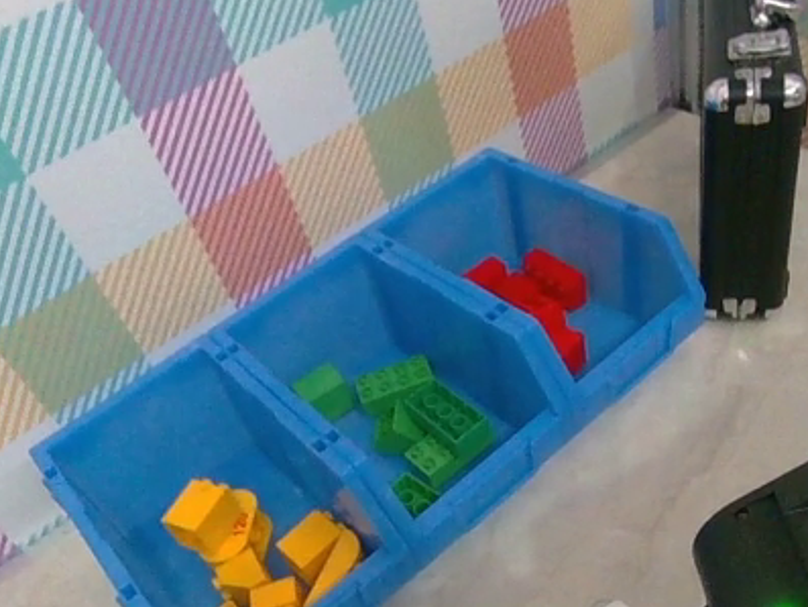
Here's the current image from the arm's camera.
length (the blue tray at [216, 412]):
0.46 m.
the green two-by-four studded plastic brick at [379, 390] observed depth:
0.66 m.
